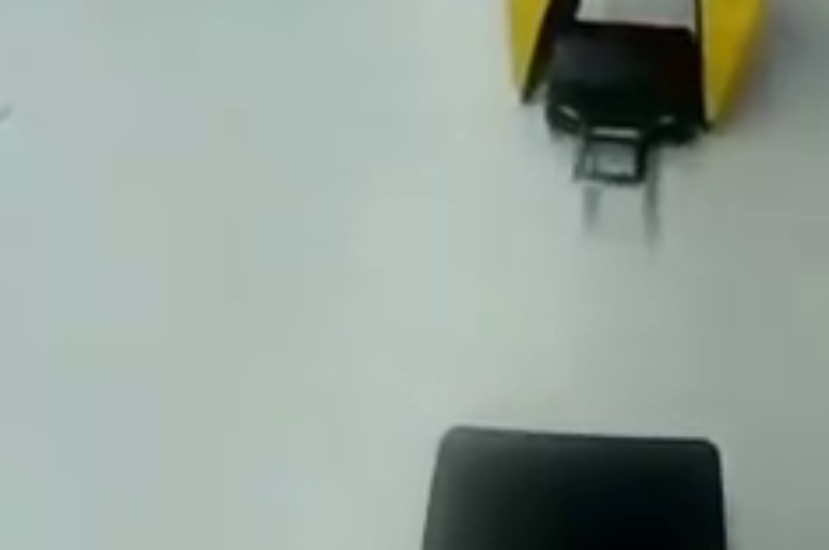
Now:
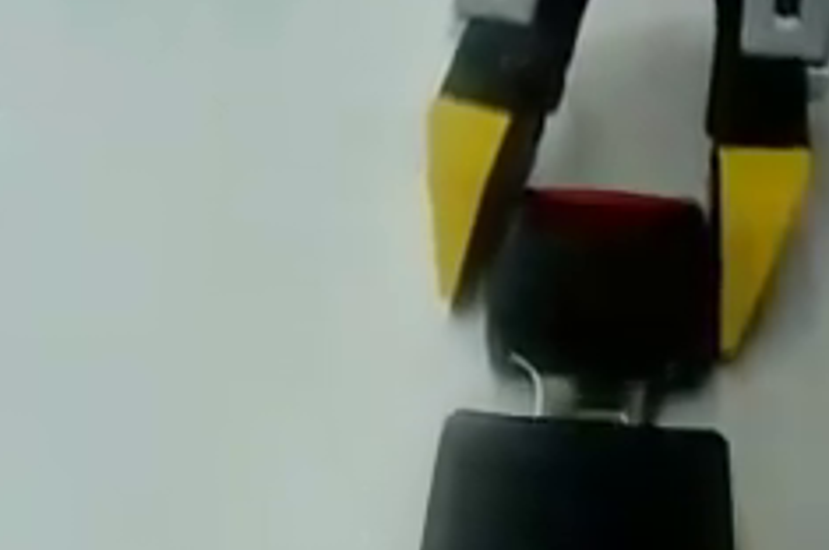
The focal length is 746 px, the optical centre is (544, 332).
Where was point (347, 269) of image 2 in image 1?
[381, 288]
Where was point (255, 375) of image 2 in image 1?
[289, 400]
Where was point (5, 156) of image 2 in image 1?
[16, 171]
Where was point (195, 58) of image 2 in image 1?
[212, 70]
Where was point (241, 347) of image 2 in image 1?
[272, 370]
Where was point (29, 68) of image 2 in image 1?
[40, 81]
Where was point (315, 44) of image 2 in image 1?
[337, 55]
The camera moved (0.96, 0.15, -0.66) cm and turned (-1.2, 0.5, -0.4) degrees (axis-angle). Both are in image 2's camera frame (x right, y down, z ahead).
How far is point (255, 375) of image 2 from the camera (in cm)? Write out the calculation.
Same point in image 1: (289, 400)
Lens distortion: too large to triangulate
Depth ≈ 17.1 cm
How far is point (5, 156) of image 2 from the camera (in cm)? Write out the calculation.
Same point in image 1: (16, 171)
Lens distortion: too large to triangulate
Depth ≈ 24.3 cm
